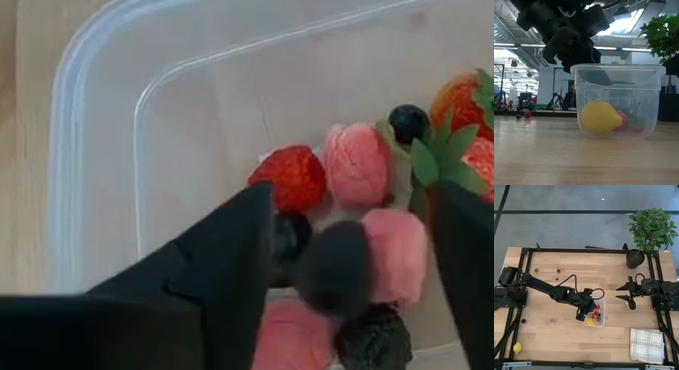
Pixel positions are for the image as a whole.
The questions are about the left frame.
How far is the dark berry at 334,268 in front of your fingers, counting only the direction they point? (in centimeters)
2.4cm
how far left right up down to get on the dark berry at 334,268
A) left: 0.3cm, up: 3.6cm
B) left: 0.3cm, down: 3.6cm
B)
